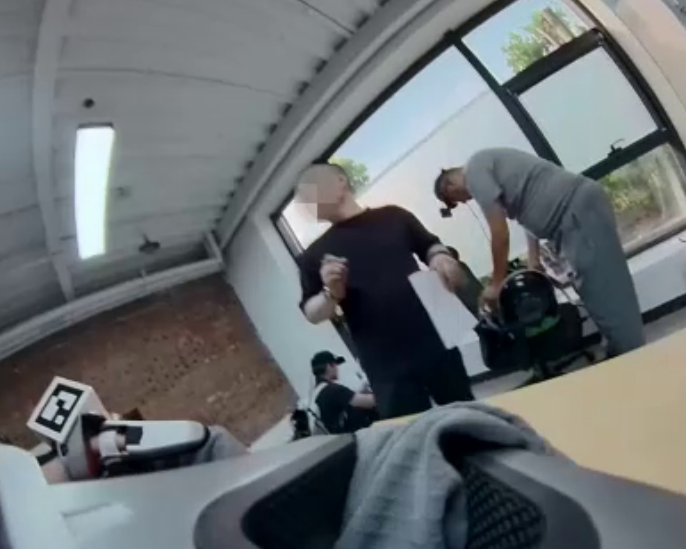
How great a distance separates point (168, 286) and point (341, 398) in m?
2.625

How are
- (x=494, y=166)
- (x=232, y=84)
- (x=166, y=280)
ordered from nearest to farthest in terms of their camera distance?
(x=494, y=166)
(x=232, y=84)
(x=166, y=280)

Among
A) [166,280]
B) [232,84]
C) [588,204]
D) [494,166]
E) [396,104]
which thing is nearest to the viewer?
[588,204]

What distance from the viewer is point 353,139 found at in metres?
2.409

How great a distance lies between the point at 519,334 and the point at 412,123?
1846 millimetres

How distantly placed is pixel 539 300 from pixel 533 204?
438mm

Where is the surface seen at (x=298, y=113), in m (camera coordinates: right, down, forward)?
(-0.410, -1.348, 2.154)

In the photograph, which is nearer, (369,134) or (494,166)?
(494,166)

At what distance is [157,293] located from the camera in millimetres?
3018

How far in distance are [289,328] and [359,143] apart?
2.121 meters

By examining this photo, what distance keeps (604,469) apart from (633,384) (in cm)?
16.4

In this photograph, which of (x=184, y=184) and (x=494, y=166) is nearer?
(x=494, y=166)

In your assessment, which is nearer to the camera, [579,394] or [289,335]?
[579,394]

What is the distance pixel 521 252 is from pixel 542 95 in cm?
116.4

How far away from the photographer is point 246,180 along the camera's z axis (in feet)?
9.021

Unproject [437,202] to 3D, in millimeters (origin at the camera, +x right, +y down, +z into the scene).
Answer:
(750, -606, 2075)

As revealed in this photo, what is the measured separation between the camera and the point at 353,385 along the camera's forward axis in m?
2.688

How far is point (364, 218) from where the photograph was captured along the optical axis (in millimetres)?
981

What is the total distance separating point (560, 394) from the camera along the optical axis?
34.1 centimetres

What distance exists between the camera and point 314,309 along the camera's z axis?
0.908 meters

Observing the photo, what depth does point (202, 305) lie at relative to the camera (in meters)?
3.286

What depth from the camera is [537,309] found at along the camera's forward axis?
0.999 metres

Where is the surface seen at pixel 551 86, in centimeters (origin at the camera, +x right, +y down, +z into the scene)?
(132.8, -136.3, 130.9)
